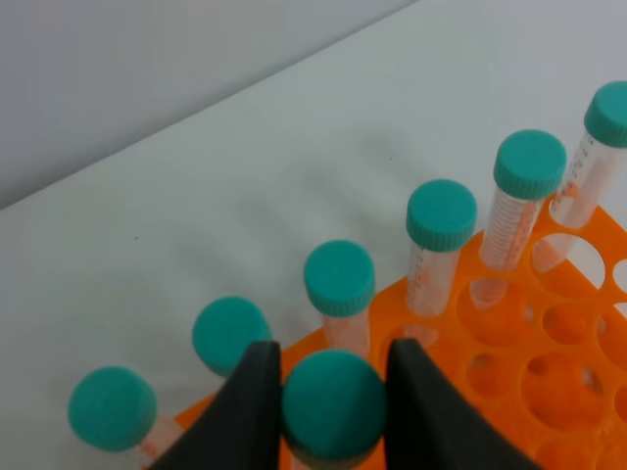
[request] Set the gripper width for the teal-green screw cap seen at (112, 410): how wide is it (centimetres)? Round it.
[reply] roughly 2 centimetres
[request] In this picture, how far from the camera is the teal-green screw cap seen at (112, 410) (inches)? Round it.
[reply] Around 6 inches.
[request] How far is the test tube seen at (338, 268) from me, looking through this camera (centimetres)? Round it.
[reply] Its depth is about 17 centimetres.
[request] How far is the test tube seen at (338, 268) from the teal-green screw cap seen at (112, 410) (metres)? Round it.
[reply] 0.07 metres
